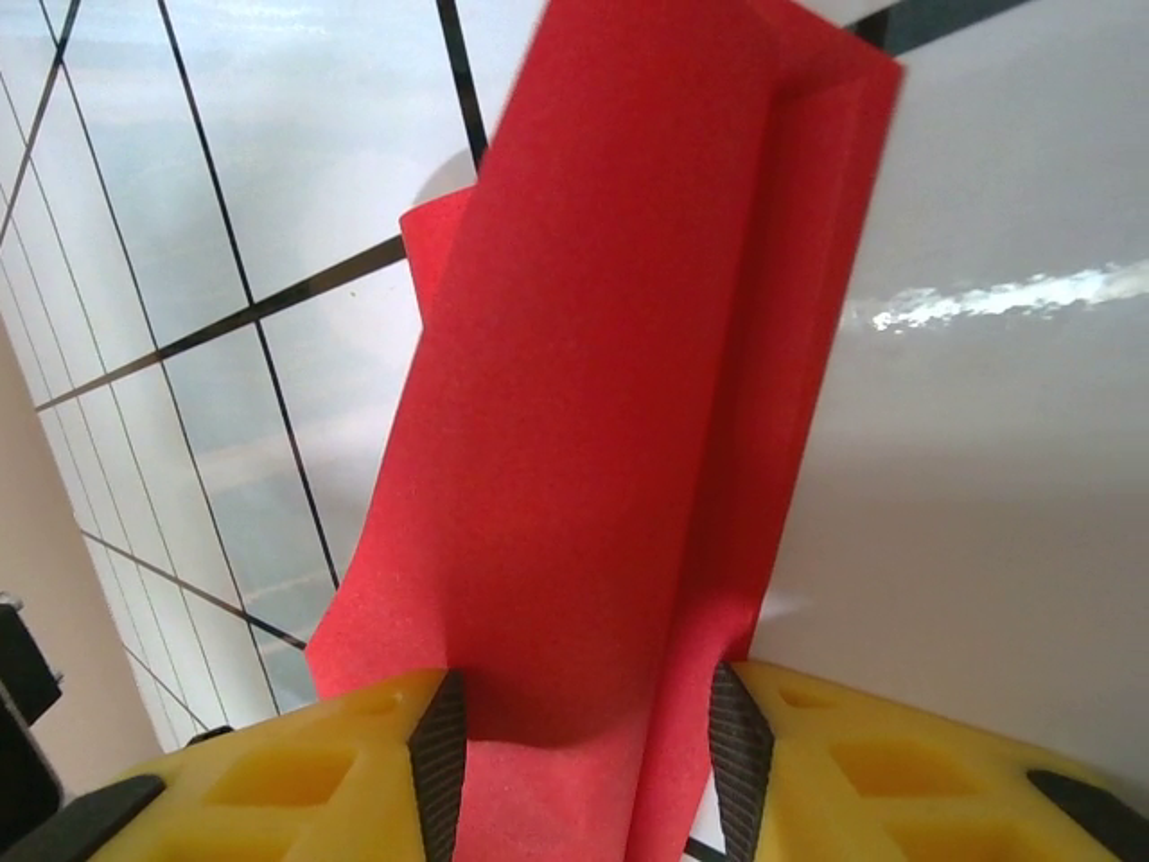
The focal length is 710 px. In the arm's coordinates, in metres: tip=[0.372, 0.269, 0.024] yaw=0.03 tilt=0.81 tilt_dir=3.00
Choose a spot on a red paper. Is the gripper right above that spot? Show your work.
Red paper: pixel (632, 300)
Spot straight below the gripper: (590, 699)
Gap right in the image ≈ 0.007 m
Gap up in the image ≈ 0.053 m
Image right, in the arm's axes = (cos(yaw), sin(yaw)) = (cos(0.03), sin(0.03)) = (1.000, 0.030)
Image up, in the arm's axes = (-sin(yaw), cos(yaw)) = (-0.030, 1.000)
Move = gap right · image right + gap up · image up = 0.007 · (1.000, 0.030) + 0.053 · (-0.030, 1.000) = (0.005, 0.053) m
Target = tip + move = (0.372, 0.269) + (0.005, 0.053) = (0.377, 0.322) m
Length of the move = √(0.005² + 0.053²) = 0.053 m
Lined up (within 0.02 m)? 0.053 ≥ 0.02, so no
